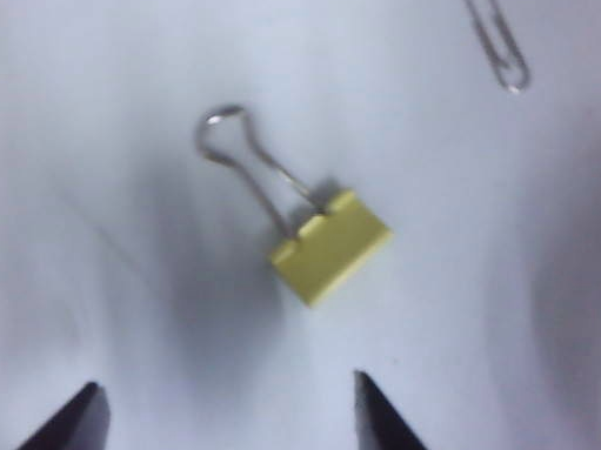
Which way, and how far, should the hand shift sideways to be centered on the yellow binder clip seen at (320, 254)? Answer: Something like 1.8 cm right.
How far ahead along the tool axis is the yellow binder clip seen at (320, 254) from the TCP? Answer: It's 3.3 cm.
